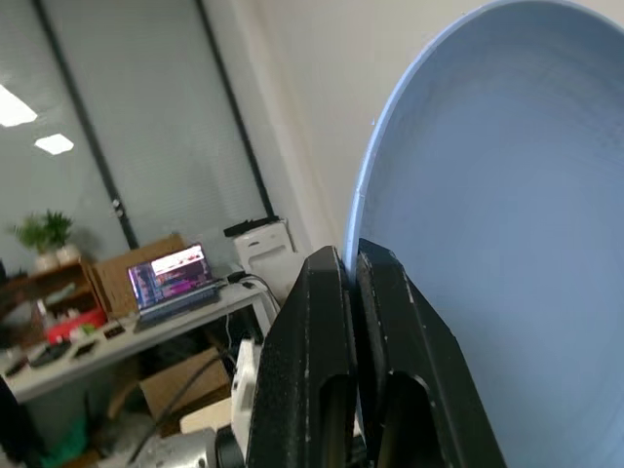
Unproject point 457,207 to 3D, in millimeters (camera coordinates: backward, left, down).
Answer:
(-130, -51, -9)

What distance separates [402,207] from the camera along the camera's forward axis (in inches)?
4.69

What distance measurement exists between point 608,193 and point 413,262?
3.91 inches

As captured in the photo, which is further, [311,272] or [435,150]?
[435,150]

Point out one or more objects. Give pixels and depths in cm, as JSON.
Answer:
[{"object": "blue plate", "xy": [507, 196], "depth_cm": 13.9}]

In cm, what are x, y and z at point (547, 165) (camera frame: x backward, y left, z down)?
(-14.9, -9.4, -2.6)

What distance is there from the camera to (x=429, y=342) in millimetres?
65

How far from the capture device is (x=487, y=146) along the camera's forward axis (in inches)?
5.37

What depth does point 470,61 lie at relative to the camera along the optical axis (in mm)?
124

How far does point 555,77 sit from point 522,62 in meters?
0.018

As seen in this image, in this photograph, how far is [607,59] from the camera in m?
0.142

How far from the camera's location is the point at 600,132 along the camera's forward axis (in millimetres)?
154

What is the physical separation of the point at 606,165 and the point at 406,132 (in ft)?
0.331

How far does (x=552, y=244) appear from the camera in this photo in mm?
145

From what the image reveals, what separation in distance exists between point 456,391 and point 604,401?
0.123 meters

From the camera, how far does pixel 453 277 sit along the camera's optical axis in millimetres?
127

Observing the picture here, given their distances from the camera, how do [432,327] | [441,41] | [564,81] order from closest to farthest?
[432,327] < [441,41] < [564,81]

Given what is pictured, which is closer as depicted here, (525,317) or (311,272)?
(311,272)
